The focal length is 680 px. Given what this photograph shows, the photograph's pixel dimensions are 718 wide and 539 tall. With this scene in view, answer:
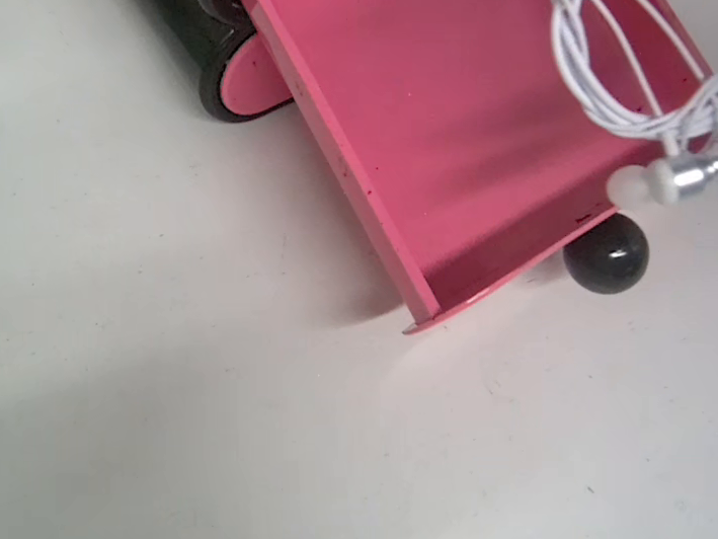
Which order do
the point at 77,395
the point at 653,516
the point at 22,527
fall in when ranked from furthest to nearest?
the point at 653,516, the point at 77,395, the point at 22,527

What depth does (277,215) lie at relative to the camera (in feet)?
1.04

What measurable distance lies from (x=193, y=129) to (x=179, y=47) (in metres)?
0.04

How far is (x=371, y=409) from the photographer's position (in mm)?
283

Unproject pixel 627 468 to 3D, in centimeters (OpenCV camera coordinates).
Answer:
(10.2, 7.2, 29.1)

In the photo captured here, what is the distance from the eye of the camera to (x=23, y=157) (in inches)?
12.14

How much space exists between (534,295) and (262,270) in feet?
0.40

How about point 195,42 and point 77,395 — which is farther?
point 195,42

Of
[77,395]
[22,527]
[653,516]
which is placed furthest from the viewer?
[653,516]

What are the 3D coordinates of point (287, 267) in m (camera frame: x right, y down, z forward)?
(-0.034, -0.001, 0.305)

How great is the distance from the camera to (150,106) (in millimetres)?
334

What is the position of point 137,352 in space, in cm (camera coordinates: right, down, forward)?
(-9.3, 3.1, 27.5)

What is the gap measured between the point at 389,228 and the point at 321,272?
0.07 m

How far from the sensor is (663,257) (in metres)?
0.34

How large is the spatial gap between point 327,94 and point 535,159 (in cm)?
9.2

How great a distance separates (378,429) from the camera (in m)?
0.28

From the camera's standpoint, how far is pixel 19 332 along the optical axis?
0.27 m

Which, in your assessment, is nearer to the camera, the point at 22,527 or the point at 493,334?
the point at 22,527

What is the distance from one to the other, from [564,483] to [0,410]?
0.725 feet

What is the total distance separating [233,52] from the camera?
28.8 cm

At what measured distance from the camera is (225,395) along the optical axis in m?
0.27

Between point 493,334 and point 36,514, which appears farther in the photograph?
point 493,334

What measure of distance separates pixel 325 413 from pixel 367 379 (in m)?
0.02
